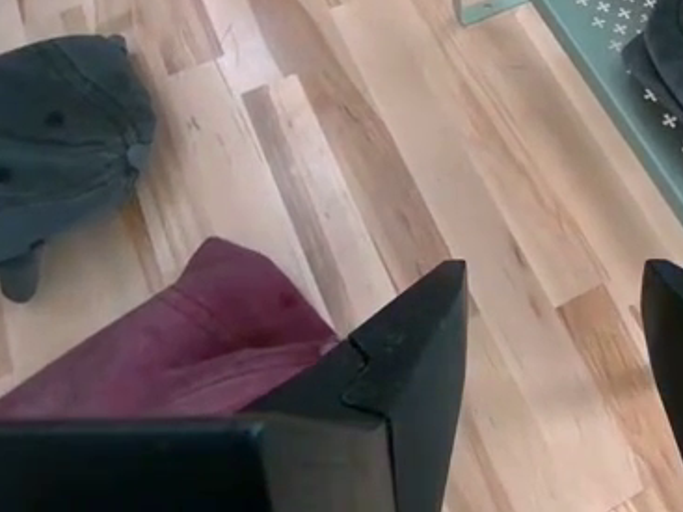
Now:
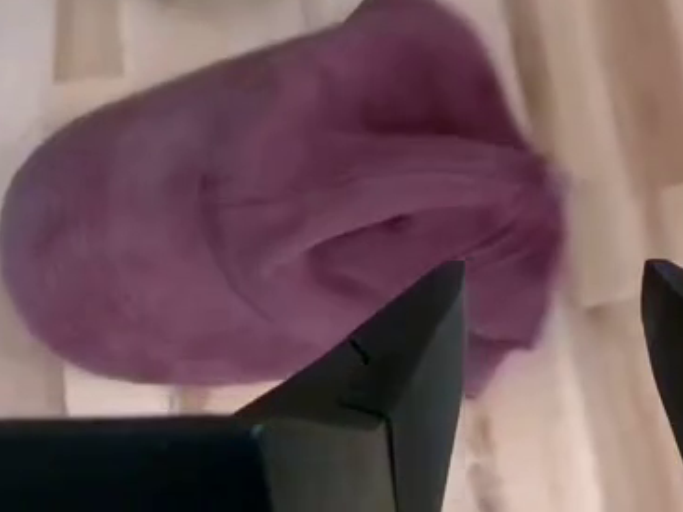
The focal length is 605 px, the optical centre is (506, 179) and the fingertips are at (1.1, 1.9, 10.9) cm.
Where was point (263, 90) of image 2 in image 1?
[106, 353]
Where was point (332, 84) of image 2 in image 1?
[159, 333]
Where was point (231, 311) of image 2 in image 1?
out of view
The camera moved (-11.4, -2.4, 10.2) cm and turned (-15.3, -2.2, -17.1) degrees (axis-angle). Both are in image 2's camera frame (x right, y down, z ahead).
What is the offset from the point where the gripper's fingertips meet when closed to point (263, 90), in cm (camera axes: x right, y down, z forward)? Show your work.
Match in image 1: (106, 353)
Lens distortion: small
Corrected for the turn = (106, 353) rotated by (15.3, 2.2, 17.1) degrees = (135, 71)
Shift in x = 135 - 263 = -128 px
Pixels from centre = 135 - 506 = -371 px
Depth = (focal length * move right - pixels from centre * move ahead) / shift = (605 * (-11.4) - (-371) * 10.2) / (-128) = (-6897 - (-3784.2)) / (-128) = -3112.8 / (-128) = 24.3 cm
Right of the camera = (x - centre x) * depth / focal length = (263 - 506) * 24.3 / 605 = -9.8 cm
Down from the camera = (y - centre y) * depth / focal length = (90 - 179) * 24.3 / 605 = -3.6 cm
From the fingertips = (right, down, depth) - fingertips = (-9.8, -3.6, 24.3) - (1.1, 1.9, 10.9) = (-10.9, -5.5, 13.4) cm
Between the fingers? no
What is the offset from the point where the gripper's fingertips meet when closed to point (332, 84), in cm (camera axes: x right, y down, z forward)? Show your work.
Match in image 1: (159, 333)
Lens distortion: small
Corrected for the turn = (159, 333) rotated by (15.3, 2.2, 17.1) degrees = (187, 68)
Shift in x = 187 - 332 = -145 px
Pixels from centre = 187 - 506 = -319 px
Depth = (focal length * move right - pixels from centre * move ahead) / shift = (605 * (-11.4) - (-319) * 10.2) / (-145) = (-6897 - (-3253.8)) / (-145) = -3643.2 / (-145) = 25.1 cm
Right of the camera = (x - centre x) * depth / focal length = (332 - 506) * 25.1 / 605 = -7.2 cm
Down from the camera = (y - centre y) * depth / focal length = (84 - 179) * 25.1 / 605 = -3.9 cm
From the fingertips = (right, down, depth) - fingertips = (-7.2, -3.9, 25.1) - (1.1, 1.9, 10.9) = (-8.3, -5.8, 14.2) cm
Between the fingers? no
